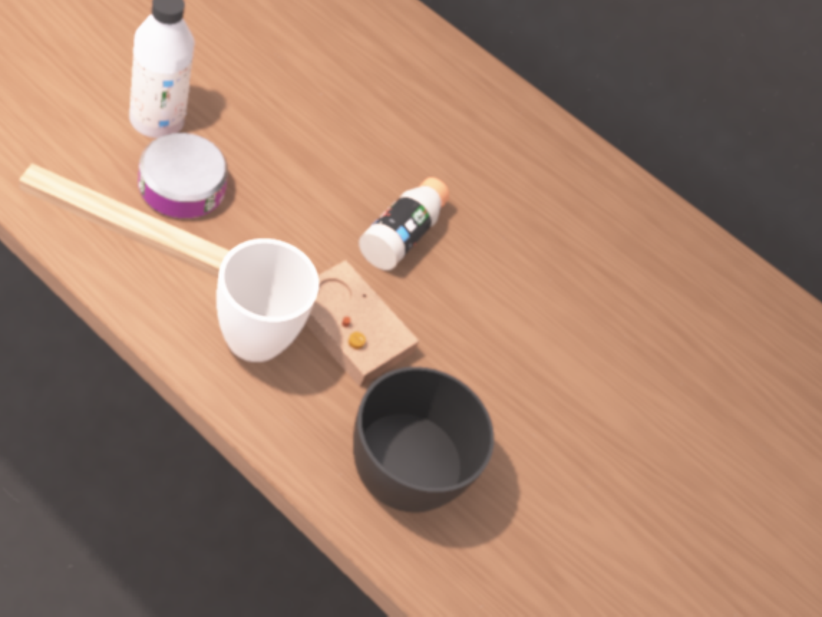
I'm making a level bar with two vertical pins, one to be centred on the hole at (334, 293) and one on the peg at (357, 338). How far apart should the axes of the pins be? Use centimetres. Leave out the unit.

6

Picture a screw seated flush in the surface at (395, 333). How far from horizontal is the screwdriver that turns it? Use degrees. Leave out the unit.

90

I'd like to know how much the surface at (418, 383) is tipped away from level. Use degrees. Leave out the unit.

85

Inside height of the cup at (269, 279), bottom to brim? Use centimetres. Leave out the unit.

9

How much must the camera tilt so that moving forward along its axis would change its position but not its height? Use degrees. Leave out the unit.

53

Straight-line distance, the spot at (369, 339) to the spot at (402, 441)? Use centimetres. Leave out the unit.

10

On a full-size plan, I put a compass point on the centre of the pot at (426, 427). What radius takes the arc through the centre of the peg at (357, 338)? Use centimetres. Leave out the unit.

11

